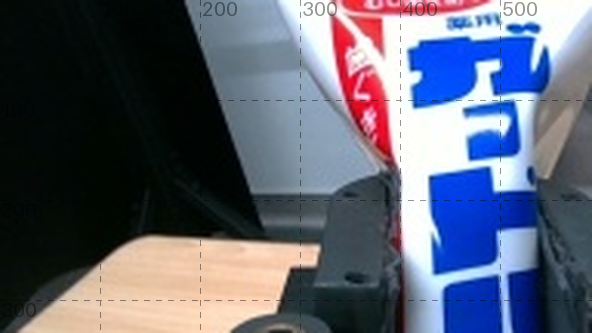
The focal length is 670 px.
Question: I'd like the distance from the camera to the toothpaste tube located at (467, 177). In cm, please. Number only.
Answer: 8.8

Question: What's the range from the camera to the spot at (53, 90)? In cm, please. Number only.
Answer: 143.3

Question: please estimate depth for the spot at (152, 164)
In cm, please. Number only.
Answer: 148.0

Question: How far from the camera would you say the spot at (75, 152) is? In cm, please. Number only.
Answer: 147.0

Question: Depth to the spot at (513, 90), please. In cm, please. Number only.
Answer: 9.1

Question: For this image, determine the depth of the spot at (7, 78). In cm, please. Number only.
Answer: 135.2

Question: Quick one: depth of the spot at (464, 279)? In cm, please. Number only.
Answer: 8.4

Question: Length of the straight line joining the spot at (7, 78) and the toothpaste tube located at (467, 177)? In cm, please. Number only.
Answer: 138.9

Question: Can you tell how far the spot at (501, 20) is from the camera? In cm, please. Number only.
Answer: 9.7

